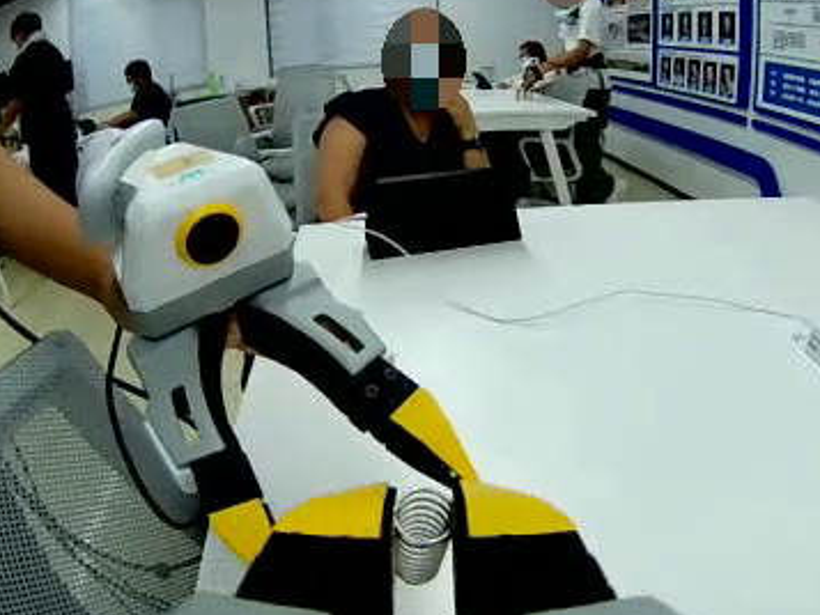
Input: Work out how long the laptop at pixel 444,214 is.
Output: 219 millimetres
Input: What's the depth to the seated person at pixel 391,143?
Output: 1097 millimetres
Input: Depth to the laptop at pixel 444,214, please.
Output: 665 millimetres
